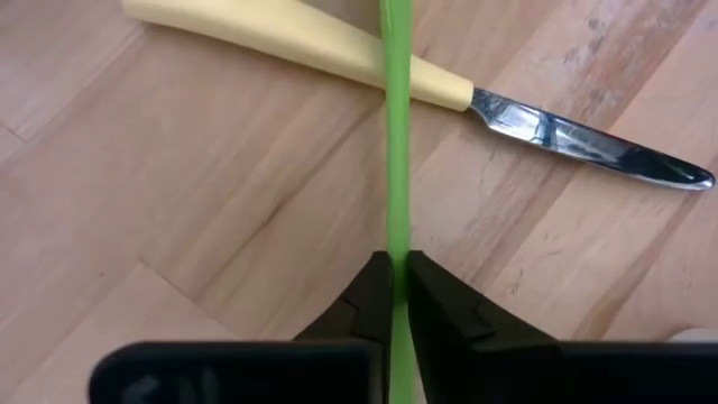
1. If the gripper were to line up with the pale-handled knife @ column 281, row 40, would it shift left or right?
Left
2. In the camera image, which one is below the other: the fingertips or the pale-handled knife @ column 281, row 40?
The fingertips
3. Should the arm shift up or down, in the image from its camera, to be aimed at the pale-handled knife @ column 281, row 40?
Up
